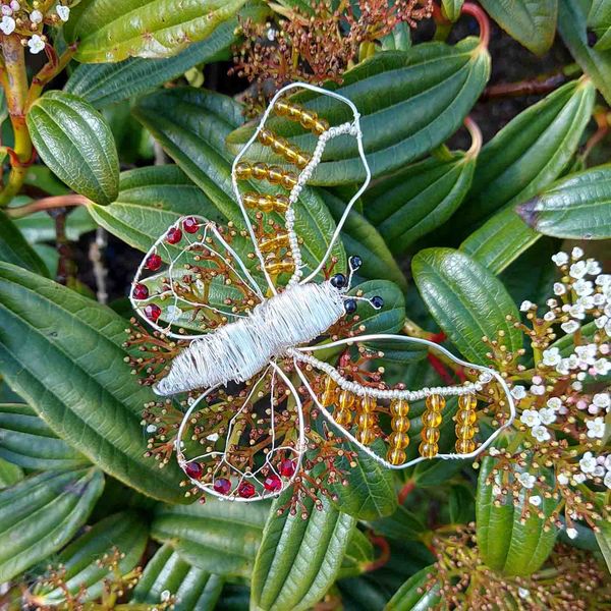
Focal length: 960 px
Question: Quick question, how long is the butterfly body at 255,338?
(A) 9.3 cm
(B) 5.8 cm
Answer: B

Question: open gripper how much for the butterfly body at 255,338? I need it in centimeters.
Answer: 1.4 cm

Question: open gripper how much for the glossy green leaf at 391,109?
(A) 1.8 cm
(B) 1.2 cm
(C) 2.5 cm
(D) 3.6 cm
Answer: D

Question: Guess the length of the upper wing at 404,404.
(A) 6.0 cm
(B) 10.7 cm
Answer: A

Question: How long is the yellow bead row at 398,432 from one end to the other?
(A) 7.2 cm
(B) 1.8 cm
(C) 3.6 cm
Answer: B

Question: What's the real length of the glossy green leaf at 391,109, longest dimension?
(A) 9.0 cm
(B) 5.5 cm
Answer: A

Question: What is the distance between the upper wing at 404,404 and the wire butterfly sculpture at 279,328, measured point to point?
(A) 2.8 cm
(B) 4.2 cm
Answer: B

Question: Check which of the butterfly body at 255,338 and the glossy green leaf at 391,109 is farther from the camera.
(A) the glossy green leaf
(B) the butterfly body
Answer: A

